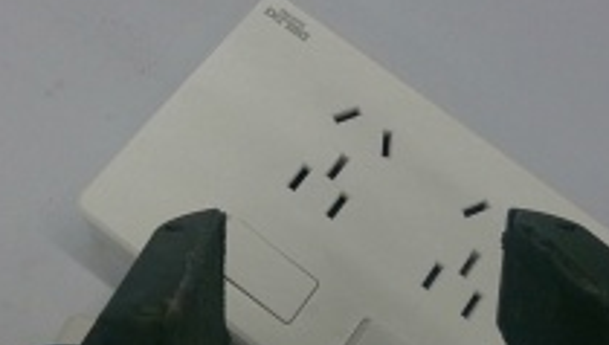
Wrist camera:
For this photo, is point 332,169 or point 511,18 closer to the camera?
point 332,169

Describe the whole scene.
A cream-coloured panel with groups of dark socket slots lies at an angle on a pale grey surface. Two dark green gripper fingers reach in from the bottom left and bottom right. The picture is somewhat blurry, and small printed lettering shows near the panel's top corner.

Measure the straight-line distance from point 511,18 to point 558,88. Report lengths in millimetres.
29 millimetres

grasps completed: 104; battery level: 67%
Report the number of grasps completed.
104 grasps have been completed.

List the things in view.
In view are a cream-coloured socket panel, two dark green gripper fingers and a pale grey surface.

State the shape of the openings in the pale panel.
The openings are short, narrow slots, like thin rectangles.

